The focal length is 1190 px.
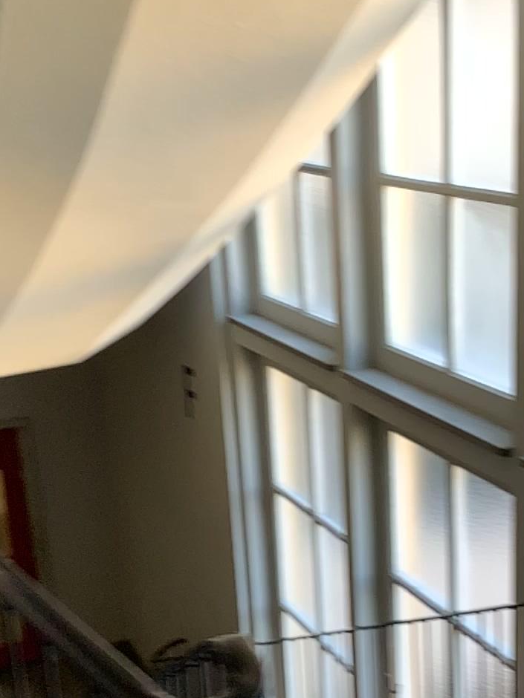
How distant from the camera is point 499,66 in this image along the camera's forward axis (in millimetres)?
4378

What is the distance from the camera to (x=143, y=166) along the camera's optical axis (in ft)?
16.2

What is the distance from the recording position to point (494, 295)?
181 inches

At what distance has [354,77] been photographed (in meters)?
4.63

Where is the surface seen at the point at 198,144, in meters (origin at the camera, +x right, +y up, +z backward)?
(-0.25, 0.81, -4.82)

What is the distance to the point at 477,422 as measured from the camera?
4.85m

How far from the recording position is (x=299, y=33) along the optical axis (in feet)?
13.6

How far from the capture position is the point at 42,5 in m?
3.82

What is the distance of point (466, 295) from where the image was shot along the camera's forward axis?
15.5ft

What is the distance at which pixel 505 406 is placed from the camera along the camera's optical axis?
185 inches
